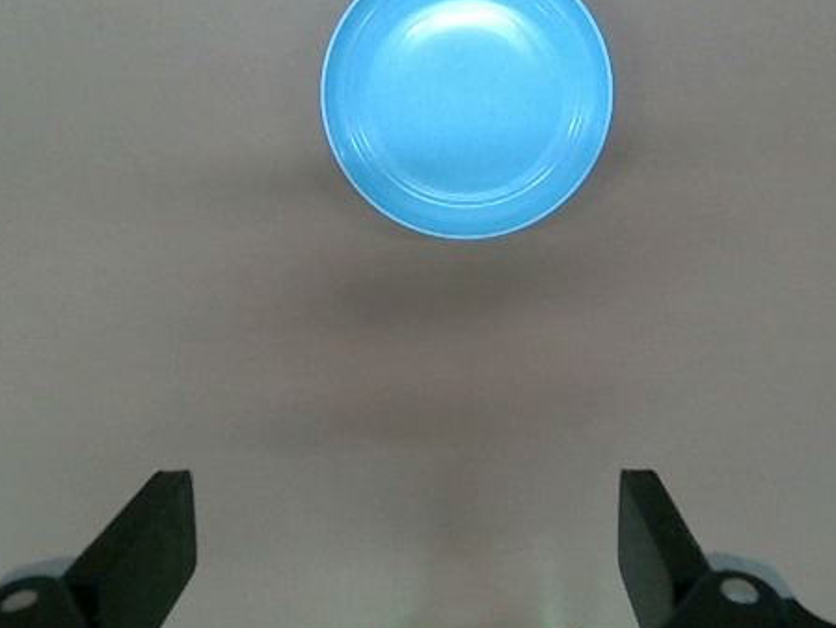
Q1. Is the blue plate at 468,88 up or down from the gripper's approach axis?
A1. Up.

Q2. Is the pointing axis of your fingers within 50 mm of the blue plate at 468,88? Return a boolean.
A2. false

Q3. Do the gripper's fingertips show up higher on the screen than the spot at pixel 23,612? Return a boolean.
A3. True.

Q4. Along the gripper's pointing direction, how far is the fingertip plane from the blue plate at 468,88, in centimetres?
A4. 35.2 cm forward.

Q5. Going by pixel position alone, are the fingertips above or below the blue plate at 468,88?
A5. Below.

